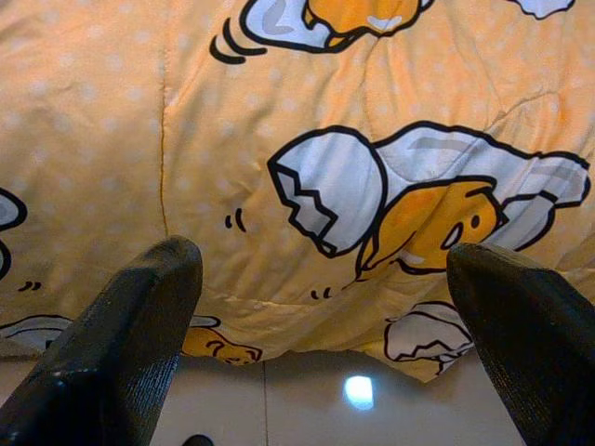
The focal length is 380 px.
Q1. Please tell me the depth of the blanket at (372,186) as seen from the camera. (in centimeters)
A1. 31.2 centimeters

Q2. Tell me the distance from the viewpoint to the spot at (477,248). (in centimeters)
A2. 9.6 centimeters

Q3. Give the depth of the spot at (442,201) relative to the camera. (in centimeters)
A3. 33.7 centimeters

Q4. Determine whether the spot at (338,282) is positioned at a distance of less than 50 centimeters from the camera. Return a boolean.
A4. true

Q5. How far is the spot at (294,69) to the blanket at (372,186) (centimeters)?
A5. 11.2 centimeters

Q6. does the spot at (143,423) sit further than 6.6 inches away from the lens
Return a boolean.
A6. false

